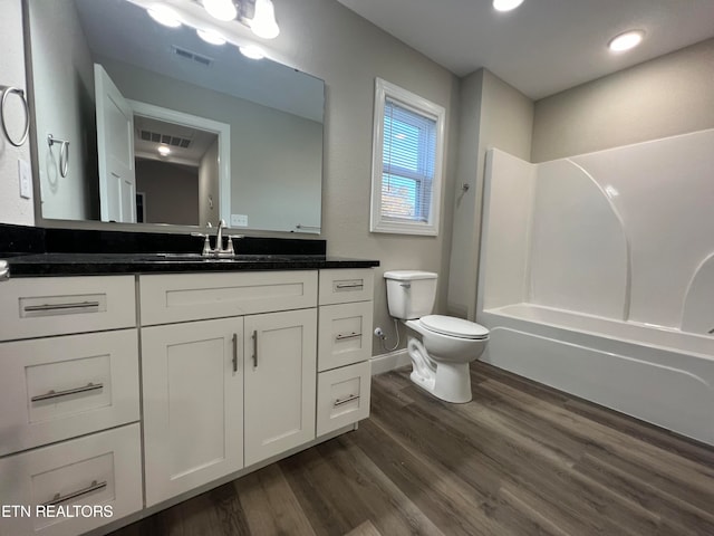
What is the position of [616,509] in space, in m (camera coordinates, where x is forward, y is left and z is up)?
(1.06, -0.99, -0.92)

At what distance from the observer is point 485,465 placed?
4.11 ft

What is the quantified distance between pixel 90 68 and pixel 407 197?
1857 mm

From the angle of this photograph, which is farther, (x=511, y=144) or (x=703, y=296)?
(x=511, y=144)

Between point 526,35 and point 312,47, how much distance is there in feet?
4.75

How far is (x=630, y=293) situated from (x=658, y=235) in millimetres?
467

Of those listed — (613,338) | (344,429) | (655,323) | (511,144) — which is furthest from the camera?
(511,144)

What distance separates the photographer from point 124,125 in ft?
4.04

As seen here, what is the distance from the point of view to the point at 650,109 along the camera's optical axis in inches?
83.3

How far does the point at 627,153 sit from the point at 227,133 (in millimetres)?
2897

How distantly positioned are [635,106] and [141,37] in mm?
3290

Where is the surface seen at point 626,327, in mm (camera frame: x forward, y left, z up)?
(2135, -2074, -460)

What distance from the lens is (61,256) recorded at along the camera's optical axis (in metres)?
1.01

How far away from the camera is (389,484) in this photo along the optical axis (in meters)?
1.14

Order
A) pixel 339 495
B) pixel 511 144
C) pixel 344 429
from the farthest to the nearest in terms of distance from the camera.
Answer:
1. pixel 511 144
2. pixel 344 429
3. pixel 339 495

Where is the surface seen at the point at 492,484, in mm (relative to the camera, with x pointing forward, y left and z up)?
(1155, -565, -899)

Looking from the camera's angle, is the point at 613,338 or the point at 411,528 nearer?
the point at 411,528

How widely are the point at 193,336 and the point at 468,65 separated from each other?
8.72 ft

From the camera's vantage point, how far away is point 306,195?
166 centimetres

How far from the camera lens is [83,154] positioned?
1157mm

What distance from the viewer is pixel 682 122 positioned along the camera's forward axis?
6.54 ft

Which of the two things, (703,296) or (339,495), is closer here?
(339,495)

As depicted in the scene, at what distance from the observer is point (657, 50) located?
1.98m
